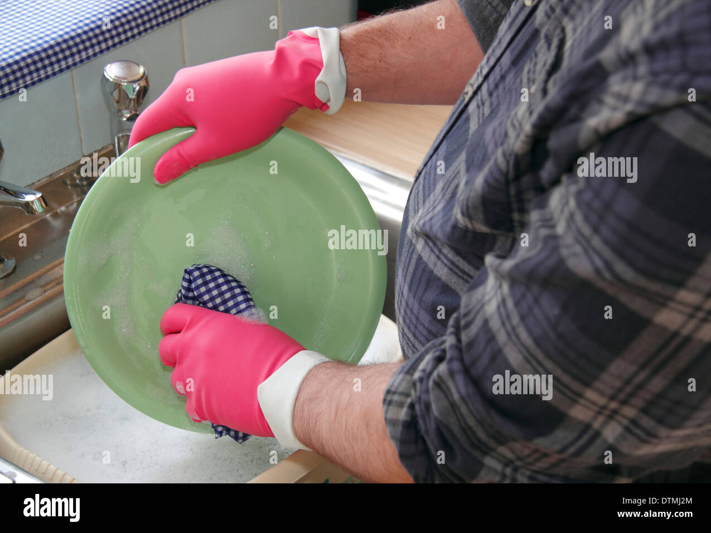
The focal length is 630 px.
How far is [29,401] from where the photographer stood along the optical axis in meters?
0.78

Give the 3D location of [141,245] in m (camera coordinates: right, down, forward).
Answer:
(-0.24, -0.02, 0.72)

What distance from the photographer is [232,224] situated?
780mm

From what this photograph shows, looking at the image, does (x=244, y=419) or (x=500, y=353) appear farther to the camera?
(x=244, y=419)

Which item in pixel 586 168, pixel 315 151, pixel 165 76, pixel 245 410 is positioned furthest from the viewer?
pixel 165 76

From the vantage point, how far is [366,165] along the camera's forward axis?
1.11 m

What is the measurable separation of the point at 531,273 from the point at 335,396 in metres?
0.23

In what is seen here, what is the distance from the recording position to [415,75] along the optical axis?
0.76 meters

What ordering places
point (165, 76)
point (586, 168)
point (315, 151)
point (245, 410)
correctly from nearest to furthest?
1. point (586, 168)
2. point (245, 410)
3. point (315, 151)
4. point (165, 76)

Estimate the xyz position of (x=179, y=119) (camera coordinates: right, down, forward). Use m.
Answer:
(-0.19, -0.16, 0.69)

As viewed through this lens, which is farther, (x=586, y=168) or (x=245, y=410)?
(x=245, y=410)

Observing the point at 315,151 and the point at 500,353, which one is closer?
the point at 500,353

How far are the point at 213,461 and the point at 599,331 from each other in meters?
0.56

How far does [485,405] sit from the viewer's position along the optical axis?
40cm

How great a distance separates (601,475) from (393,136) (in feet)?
3.14

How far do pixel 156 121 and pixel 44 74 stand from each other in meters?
0.31

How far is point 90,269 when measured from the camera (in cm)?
66

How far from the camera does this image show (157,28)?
3.40 feet

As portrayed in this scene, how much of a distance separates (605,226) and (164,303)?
0.56 meters

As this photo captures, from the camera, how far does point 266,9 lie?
127 cm

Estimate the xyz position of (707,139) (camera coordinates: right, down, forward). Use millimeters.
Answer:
(167, -60, 300)

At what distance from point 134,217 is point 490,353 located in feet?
1.52

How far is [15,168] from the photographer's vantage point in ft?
2.97
